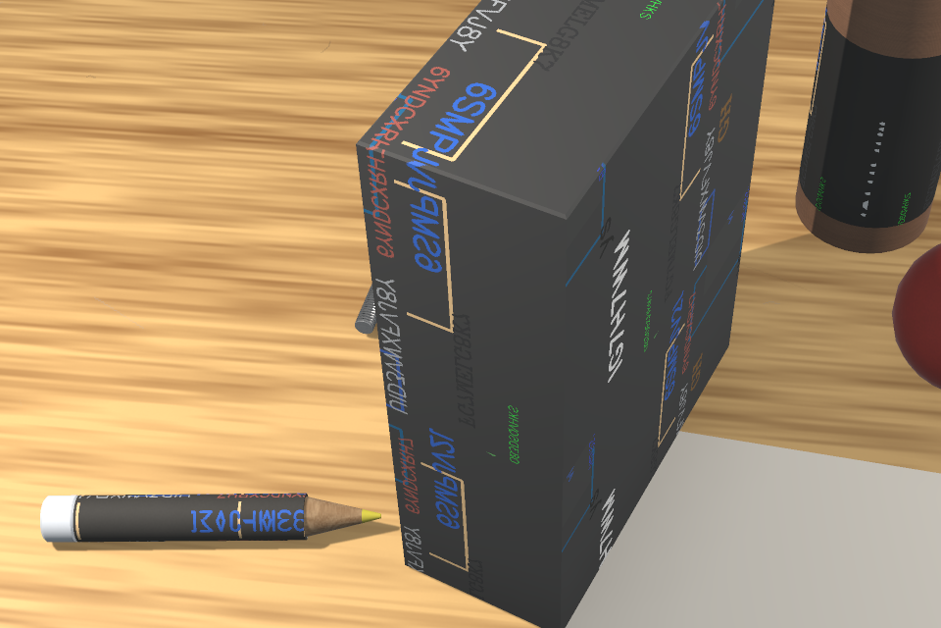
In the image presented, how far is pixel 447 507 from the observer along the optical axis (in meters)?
0.52

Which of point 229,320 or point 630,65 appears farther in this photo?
point 229,320

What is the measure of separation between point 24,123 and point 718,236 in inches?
13.77

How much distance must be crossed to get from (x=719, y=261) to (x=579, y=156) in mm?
165

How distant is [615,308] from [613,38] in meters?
0.08

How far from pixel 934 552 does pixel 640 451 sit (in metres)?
0.11

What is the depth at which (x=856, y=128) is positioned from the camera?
0.61 metres

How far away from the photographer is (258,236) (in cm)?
67.7

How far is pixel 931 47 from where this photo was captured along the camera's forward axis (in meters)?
0.58

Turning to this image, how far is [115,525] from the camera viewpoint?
56.4 cm

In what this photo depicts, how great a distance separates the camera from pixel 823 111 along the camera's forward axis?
2.045 feet

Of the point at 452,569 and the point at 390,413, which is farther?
the point at 452,569

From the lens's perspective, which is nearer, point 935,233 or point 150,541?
point 150,541

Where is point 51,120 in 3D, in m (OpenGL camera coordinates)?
(-0.193, 0.089, -0.732)

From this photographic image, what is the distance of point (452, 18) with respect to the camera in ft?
2.53

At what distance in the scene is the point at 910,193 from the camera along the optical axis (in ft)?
2.08

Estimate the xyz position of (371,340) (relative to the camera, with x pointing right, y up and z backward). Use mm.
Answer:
(-39, -11, -636)
